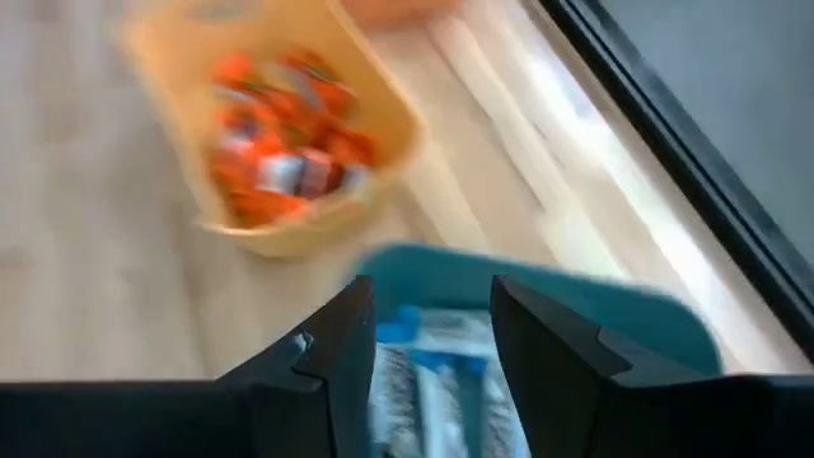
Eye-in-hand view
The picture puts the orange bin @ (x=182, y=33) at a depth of 311 mm.
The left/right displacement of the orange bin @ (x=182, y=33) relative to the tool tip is 179 mm left.
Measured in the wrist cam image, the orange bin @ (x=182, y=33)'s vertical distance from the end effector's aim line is 83 mm up.
